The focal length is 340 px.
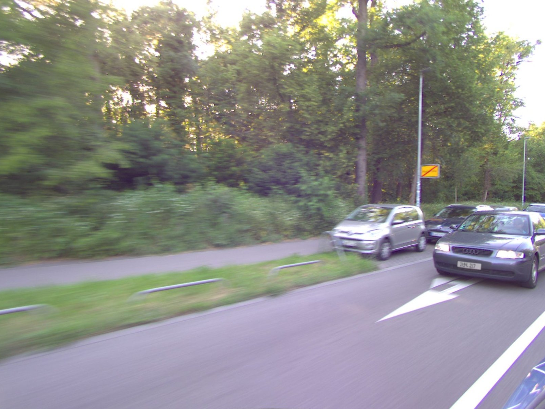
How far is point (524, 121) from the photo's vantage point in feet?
149

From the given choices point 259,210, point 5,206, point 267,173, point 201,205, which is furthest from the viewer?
point 267,173

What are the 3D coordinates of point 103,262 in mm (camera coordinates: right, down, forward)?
(-3736, 1231, 7463)

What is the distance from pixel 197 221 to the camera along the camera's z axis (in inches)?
414

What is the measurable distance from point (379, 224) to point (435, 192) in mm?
25434

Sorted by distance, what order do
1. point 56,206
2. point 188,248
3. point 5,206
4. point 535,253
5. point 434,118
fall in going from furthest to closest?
point 434,118
point 188,248
point 56,206
point 5,206
point 535,253

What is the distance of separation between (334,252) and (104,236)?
5677mm

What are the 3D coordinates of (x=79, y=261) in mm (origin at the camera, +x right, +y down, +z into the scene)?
(-4288, 1214, 7514)

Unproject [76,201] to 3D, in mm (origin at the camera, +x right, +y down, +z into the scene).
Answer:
(-4845, -80, 8332)

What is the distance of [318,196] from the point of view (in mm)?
13217

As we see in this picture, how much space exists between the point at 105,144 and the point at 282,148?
7.37m

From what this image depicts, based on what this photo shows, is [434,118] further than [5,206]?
Yes

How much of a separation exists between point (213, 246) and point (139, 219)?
2214 mm

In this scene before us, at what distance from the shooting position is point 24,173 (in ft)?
27.6

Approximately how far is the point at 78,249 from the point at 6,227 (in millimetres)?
1415

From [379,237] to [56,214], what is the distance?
801 centimetres

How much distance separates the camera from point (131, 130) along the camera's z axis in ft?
37.0

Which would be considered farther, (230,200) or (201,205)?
(230,200)

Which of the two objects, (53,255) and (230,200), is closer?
(53,255)

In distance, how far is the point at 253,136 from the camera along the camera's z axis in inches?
867

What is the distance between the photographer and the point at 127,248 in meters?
8.34

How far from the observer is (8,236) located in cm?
736

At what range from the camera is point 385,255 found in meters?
9.09
